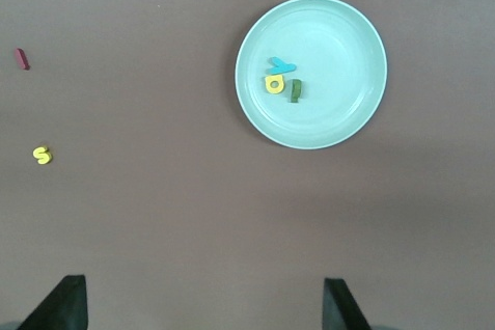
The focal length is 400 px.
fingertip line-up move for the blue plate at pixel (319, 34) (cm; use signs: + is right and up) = [12.6, 15.6]
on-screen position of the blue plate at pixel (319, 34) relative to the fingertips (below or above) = above
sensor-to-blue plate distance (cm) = 53.0
